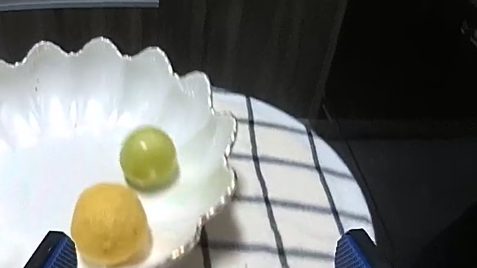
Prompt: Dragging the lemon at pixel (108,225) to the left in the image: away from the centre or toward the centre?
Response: Away from the centre.

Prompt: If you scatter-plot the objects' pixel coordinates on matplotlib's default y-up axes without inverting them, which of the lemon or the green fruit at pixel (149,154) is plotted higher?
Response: The lemon.

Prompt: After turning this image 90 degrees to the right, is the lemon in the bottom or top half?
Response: Top.

